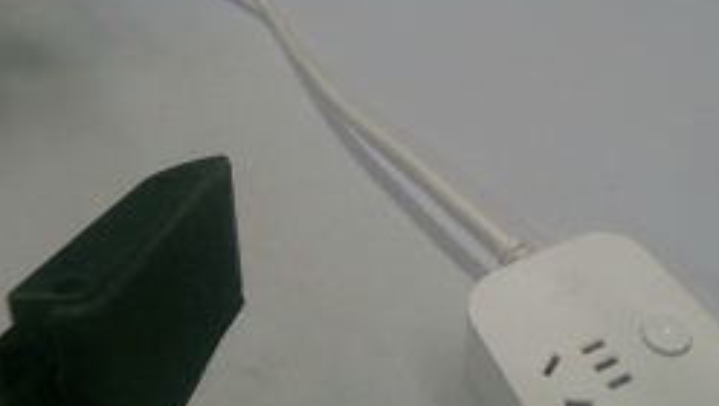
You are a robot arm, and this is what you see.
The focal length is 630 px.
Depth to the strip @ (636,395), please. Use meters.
I'd estimate 0.168 meters.
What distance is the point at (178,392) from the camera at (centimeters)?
The point at (178,392) sits about 8.0 centimeters away.
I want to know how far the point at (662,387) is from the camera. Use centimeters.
Depth: 16.9 centimeters.
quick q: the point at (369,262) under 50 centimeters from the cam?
Yes.
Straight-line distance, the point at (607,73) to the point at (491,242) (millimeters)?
approx 156 millimeters
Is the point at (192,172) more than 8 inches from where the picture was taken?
No.
